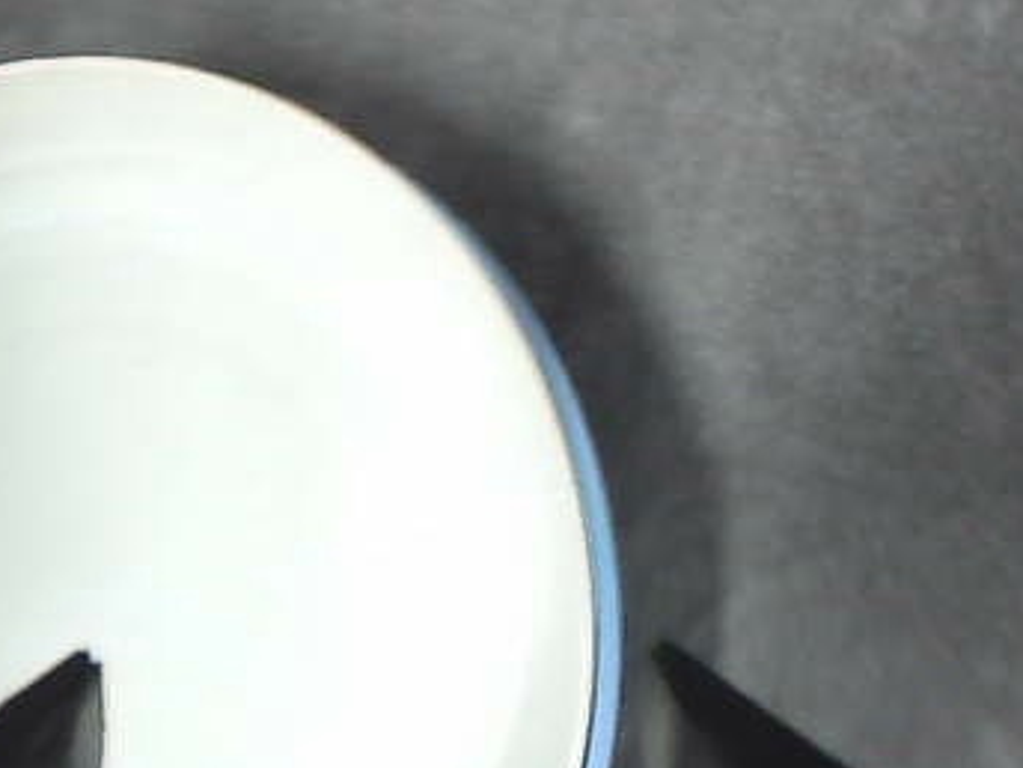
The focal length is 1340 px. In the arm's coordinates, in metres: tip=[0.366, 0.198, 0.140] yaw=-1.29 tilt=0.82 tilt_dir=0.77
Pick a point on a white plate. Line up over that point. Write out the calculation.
White plate: pixel (57, 581)
Where the gripper would land: (625, 747)
Offset right in the picture ≈ -0.115 m
Offset up in the picture ≈ 0.033 m
Picture right, in the arm's axes = (cos(yaw), sin(yaw)) = (cos(-1.29), sin(-1.29)) = (0.277, -0.961)
Picture up, in the arm's axes = (-sin(yaw), cos(yaw)) = (0.961, 0.277)
Move = offset right × picture right + offset up × picture up = -0.115 × (0.277, -0.961) + 0.033 × (0.961, 0.277) = (0.000, 0.120) m
Target = tip + move = (0.366, 0.198) + (0.000, 0.120) = (0.366, 0.318) m
Distance to move = √(0.000² + 0.120²) = 0.120 m
Lined up already (within 0.02 m)? 0.120 ≥ 0.02, so no
